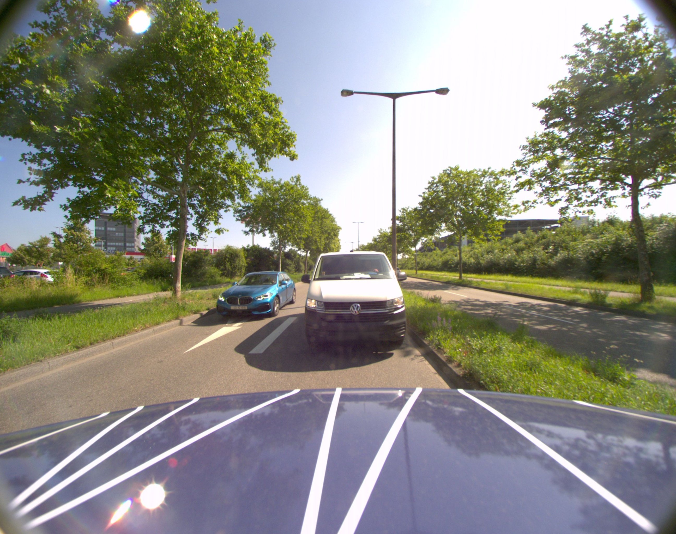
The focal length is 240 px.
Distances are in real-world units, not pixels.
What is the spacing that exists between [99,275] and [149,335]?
1265 cm

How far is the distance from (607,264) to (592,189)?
1377cm

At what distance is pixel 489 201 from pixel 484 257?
23338 millimetres

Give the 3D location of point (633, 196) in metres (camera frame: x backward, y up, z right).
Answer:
(-9.47, 2.92, 11.73)

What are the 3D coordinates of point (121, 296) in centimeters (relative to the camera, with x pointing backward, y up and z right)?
(-1335, -152, -1224)

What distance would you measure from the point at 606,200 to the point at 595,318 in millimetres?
8010

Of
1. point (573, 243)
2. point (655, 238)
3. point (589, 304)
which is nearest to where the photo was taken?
point (589, 304)

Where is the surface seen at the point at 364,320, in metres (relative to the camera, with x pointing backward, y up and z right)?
(-3.94, -0.85, 0.43)

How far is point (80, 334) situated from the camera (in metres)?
5.13

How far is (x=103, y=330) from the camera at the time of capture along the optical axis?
5187mm

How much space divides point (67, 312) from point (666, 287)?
32.0m

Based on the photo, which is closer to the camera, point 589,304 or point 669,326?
point 669,326

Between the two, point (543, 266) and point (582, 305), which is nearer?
point (582, 305)

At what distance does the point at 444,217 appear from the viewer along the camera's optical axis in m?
24.3

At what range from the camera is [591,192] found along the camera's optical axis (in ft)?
39.4

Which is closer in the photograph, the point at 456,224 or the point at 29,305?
the point at 29,305

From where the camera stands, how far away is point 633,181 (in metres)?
9.40

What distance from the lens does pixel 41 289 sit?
11.5 m

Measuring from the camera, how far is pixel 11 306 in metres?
9.22

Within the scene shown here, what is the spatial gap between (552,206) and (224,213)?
59.1ft

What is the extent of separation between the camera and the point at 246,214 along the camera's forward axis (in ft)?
72.9

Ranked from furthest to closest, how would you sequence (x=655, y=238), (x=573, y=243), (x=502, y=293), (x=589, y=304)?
(x=573, y=243) > (x=655, y=238) > (x=502, y=293) > (x=589, y=304)

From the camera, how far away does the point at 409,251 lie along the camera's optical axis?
5093 centimetres
